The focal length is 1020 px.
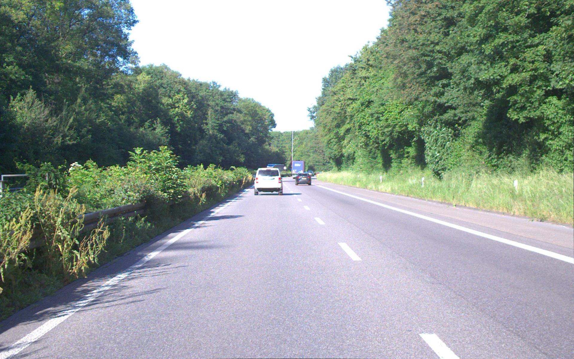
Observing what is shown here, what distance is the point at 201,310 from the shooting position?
38.0 ft

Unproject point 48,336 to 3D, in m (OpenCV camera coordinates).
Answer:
(-2.23, 1.50, 9.62)

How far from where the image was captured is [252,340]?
31.2ft

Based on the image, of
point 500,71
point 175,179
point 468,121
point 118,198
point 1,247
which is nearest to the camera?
point 1,247

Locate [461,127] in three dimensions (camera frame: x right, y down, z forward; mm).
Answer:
(11633, -3146, 67622)

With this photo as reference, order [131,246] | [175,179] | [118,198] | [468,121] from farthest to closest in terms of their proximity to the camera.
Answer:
1. [468,121]
2. [175,179]
3. [118,198]
4. [131,246]

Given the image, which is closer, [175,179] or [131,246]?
[131,246]

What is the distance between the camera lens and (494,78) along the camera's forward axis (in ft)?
138

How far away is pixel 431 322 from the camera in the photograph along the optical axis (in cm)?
1075

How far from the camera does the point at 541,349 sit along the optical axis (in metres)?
9.13

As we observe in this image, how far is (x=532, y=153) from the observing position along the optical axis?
48871 millimetres

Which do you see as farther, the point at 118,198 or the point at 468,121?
the point at 468,121

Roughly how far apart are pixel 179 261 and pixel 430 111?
49.6 meters

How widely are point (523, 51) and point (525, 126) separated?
787 centimetres

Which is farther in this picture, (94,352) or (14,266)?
(14,266)

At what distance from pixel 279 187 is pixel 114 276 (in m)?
49.5

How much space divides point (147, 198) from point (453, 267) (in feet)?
30.5

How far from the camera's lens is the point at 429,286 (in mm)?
14103

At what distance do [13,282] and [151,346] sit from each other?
2.52 meters

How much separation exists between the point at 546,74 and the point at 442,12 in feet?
68.5

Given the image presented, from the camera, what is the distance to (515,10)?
42.0 metres

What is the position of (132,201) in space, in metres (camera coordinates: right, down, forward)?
(-3.41, 0.58, 22.92)

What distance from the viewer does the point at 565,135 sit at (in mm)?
41871
